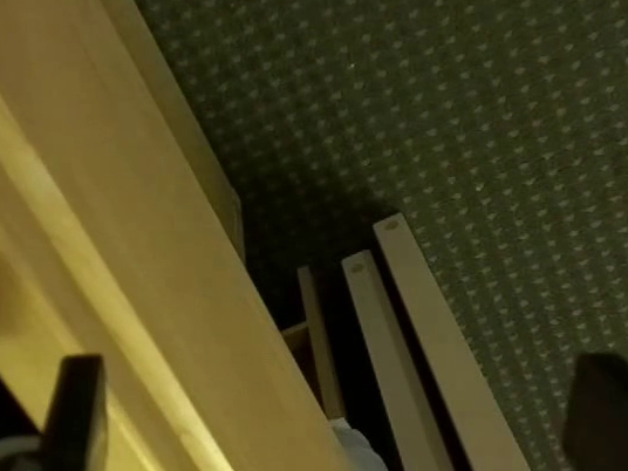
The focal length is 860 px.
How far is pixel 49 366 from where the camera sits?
166mm

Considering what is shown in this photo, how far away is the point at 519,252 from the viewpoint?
98.4cm

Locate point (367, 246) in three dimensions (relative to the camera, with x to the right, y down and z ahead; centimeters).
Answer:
(5.5, 1.3, 96.2)

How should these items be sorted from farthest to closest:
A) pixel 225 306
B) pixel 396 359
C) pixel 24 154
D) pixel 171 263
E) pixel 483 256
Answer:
pixel 483 256
pixel 396 359
pixel 225 306
pixel 171 263
pixel 24 154

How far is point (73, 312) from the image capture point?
17.5cm

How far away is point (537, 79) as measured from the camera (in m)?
0.91

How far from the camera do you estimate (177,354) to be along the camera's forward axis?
0.739ft

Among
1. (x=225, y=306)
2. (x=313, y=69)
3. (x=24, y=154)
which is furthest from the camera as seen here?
(x=313, y=69)

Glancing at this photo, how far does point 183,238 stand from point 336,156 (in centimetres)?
63.2

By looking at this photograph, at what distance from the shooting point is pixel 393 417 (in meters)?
0.70

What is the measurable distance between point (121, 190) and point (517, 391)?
2.927 feet

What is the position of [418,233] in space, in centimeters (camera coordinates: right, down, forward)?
(11.0, -0.1, 96.1)

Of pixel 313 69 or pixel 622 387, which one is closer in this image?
pixel 622 387

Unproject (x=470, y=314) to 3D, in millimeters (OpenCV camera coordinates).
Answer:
(173, 91, 1010)

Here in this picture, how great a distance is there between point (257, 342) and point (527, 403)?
0.80 meters

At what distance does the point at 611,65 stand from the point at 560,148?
90 millimetres

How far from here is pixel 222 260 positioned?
0.34 metres

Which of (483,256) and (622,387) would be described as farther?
(483,256)

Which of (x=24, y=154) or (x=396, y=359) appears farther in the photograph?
(x=396, y=359)

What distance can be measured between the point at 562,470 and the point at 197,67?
67.7cm

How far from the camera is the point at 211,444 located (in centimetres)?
22.1

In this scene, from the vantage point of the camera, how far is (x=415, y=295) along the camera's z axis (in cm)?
80.6

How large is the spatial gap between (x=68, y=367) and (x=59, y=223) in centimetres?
5.4
